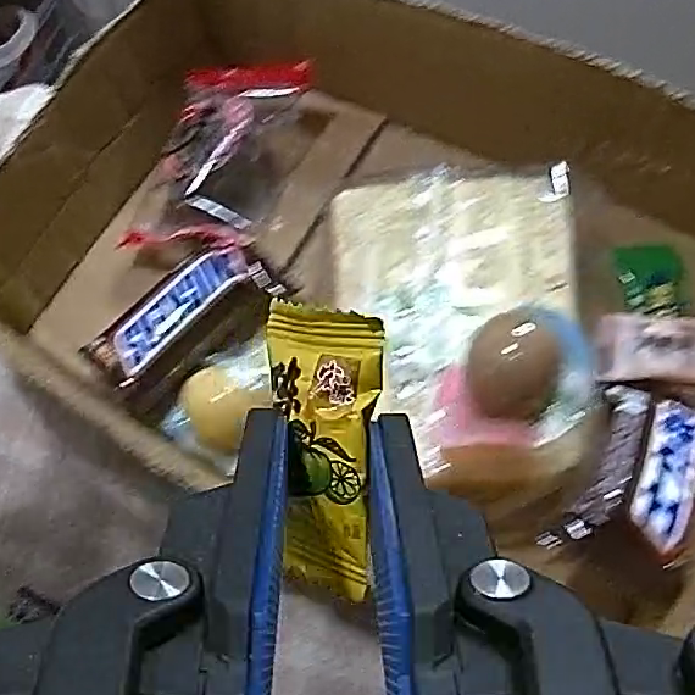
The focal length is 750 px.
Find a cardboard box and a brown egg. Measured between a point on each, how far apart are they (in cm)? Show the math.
Cardboard box: pixel (417, 87), depth ≈ 27.8 cm
Brown egg: pixel (511, 356), depth ≈ 18.3 cm
Gap across the image ≈ 8.8 cm
Depth gap = 27.8 - 18.3 = 9.5 cm
Straight-line distance = √(gap across the image² + depth gap²) = √(8.8² + 9.5²) = 12.9 cm
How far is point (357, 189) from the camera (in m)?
0.253
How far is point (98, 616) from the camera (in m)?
0.073
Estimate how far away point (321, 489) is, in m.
0.120
